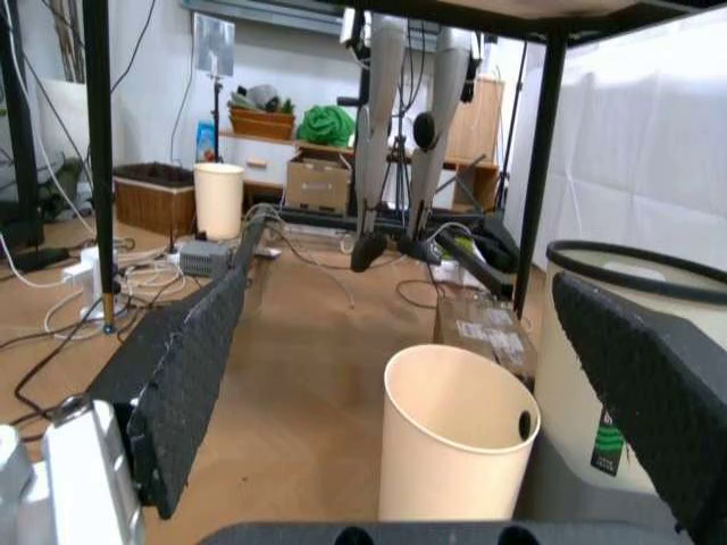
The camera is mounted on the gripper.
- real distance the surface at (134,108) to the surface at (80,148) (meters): 0.51
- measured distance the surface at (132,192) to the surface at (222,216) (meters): 0.47
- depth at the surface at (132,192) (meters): 1.84
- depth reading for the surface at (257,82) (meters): 2.44
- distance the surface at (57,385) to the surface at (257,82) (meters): 1.95
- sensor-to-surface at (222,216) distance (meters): 1.83
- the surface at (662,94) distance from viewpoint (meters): 1.30
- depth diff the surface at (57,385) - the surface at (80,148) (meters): -1.13
